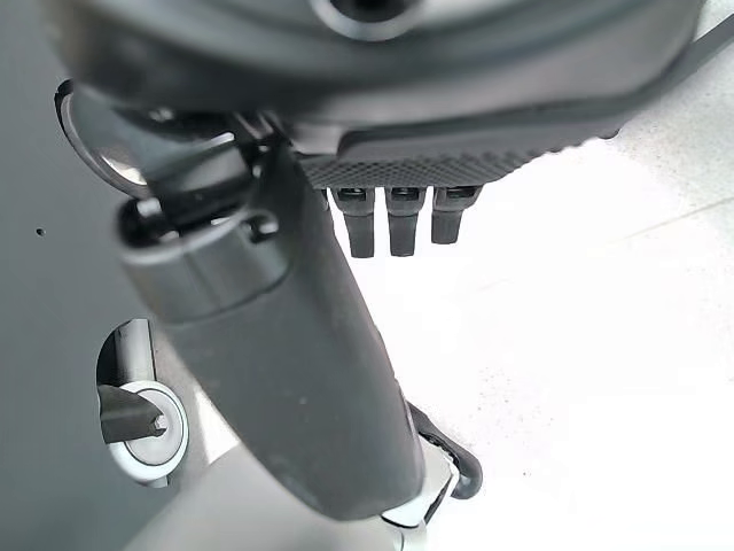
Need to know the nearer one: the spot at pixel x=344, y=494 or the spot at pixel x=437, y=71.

The spot at pixel x=437, y=71.

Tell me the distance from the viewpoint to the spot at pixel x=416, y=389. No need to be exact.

Approx. 48 centimetres.

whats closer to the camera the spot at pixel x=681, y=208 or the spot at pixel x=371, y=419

The spot at pixel x=371, y=419.

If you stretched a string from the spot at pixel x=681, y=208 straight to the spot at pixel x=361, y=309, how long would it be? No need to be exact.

Approx. 56 centimetres.

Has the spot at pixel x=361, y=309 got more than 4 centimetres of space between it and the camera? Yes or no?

Yes.

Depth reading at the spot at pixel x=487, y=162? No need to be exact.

Approx. 8 centimetres.

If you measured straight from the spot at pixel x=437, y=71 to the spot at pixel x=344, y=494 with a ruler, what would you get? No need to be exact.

Approx. 10 centimetres.

